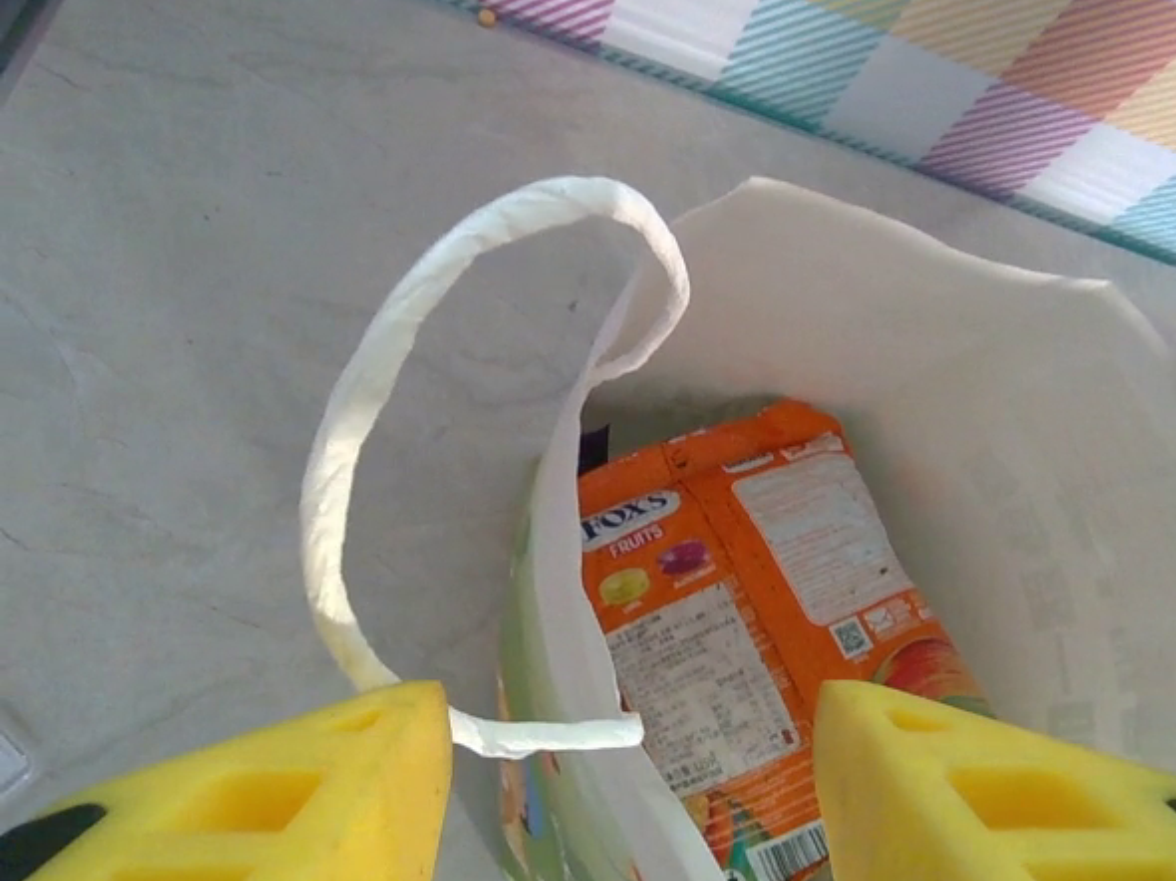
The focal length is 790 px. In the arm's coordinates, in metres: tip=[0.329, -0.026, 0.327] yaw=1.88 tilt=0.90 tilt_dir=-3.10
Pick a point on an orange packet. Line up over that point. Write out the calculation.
Orange packet: pixel (746, 583)
Going straight down, the gripper lands at: (420, 752)
Gap right in the image ≈ 0.095 m
Gap up in the image ≈ 0.053 m
Image right, in the arm's axes = (cos(yaw), sin(yaw)) = (cos(1.88), sin(1.88)) = (-0.304, 0.953)
Image up, in the arm's axes = (-sin(yaw), cos(yaw)) = (-0.953, -0.304)
Move = gap right × image right + gap up × image up = 0.095 × (-0.304, 0.953) + 0.053 × (-0.953, -0.304) = (-0.079, 0.074) m
Target = tip + move = (0.329, -0.026) + (-0.079, 0.074) = (0.250, 0.048) m
Distance to move = √((-0.079)² + 0.074²) = 0.108 m
Lined up to begin with (within 0.02 m)? 0.108 ≥ 0.02, so no
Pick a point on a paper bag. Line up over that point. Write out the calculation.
Paper bag: pixel (1061, 493)
Going straight down, the gripper lands at: (420, 752)
Gap right in the image ≈ 0.182 m
Gap up in the image ≈ 0.075 m
Image right, in the arm's axes = (cos(yaw), sin(yaw)) = (cos(1.88), sin(1.88)) = (-0.304, 0.953)
Image up, in the arm's axes = (-sin(yaw), cos(yaw)) = (-0.953, -0.304)
Move = gap right × image right + gap up × image up = 0.182 × (-0.304, 0.953) + 0.075 × (-0.953, -0.304) = (-0.127, 0.151) m
Target = tip + move = (0.329, -0.026) + (-0.127, 0.151) = (0.202, 0.125) m
Distance to move = √((-0.127)² + 0.151²) = 0.197 m
Lined up to begin with (within 0.02 m)? 0.197 ≥ 0.02, so no
